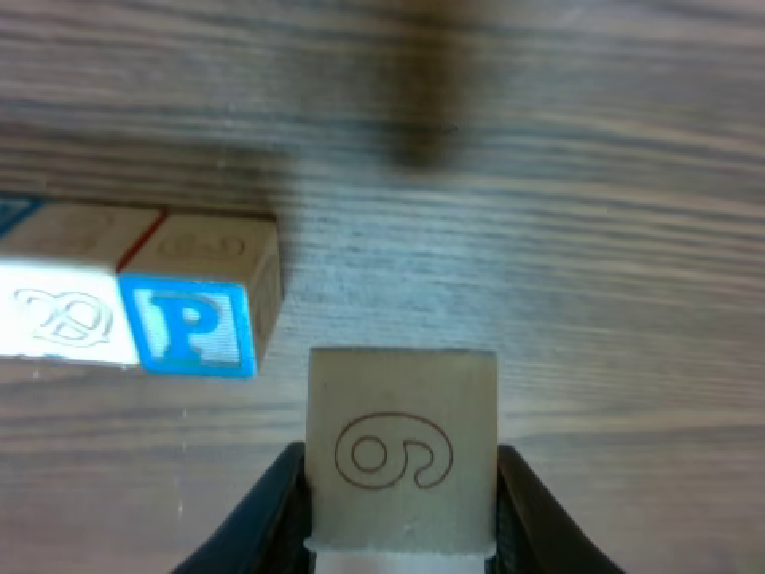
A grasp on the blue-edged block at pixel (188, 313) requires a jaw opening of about 0.028 metres.
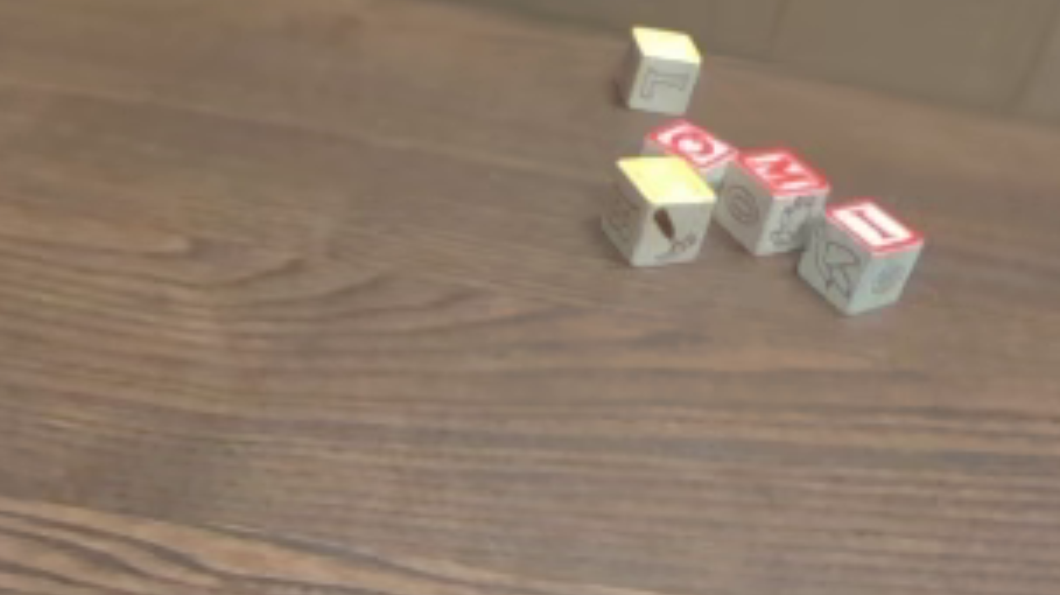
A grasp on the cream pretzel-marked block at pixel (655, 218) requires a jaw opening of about 0.039 metres.
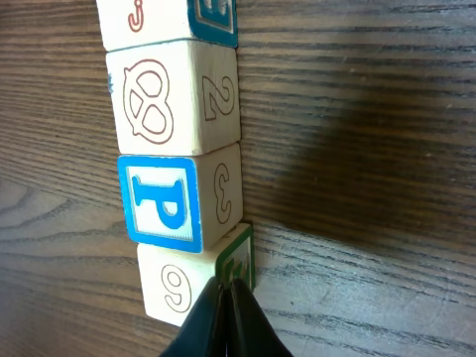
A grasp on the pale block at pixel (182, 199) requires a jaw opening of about 0.040 metres.
